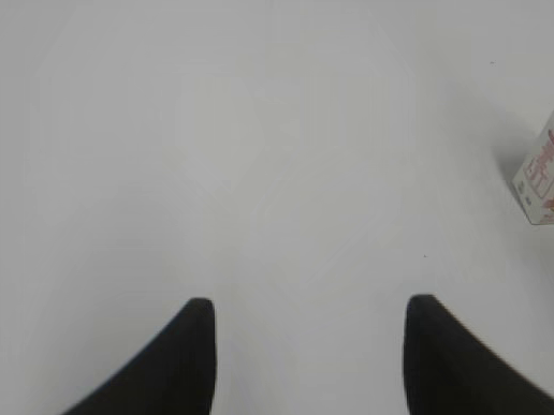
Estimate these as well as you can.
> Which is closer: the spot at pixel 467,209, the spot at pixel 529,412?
spot at pixel 529,412
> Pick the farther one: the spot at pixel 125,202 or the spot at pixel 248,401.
spot at pixel 125,202
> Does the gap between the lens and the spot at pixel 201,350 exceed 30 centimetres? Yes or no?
no
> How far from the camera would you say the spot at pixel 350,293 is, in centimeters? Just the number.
39.9
